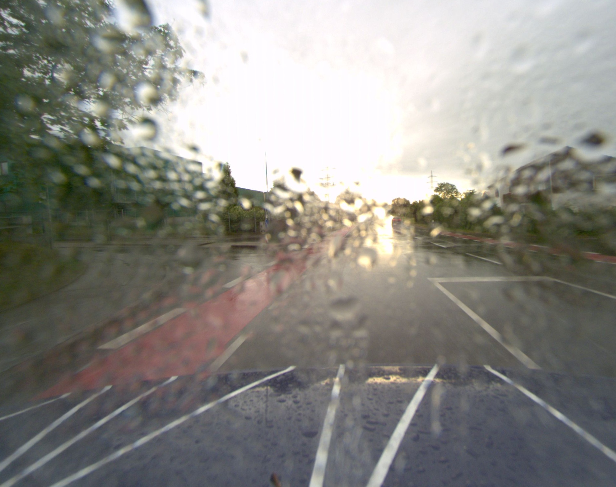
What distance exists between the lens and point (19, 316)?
5677 mm

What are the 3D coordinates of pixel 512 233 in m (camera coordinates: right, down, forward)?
(17.06, -0.81, 21.36)

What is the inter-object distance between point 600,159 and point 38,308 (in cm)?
3925

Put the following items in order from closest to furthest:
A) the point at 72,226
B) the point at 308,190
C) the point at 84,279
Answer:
the point at 84,279
the point at 72,226
the point at 308,190

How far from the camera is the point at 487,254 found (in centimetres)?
2468

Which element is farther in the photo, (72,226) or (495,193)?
(495,193)

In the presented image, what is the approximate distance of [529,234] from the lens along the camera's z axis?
20122 millimetres

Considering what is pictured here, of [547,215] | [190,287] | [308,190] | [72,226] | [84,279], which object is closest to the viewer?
[190,287]

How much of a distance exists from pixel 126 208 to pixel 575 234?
4347cm

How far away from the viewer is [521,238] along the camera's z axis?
20.7m

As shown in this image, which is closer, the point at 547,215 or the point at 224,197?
the point at 547,215

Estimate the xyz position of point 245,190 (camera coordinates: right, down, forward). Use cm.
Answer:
(-1176, -1050, 5622)

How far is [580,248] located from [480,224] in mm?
8283

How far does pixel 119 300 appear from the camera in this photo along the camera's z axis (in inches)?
252

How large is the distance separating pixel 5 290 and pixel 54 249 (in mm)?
4867

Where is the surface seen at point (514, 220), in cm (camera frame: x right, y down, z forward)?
(1715, -188, 2117)

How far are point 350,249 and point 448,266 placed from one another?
7.01 metres

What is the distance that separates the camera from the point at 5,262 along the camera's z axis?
901 cm

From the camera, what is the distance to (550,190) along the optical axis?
1022 inches

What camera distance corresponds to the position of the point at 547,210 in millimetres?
19230

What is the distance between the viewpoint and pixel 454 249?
1257 inches

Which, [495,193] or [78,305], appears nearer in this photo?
[78,305]

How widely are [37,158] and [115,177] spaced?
1556 mm
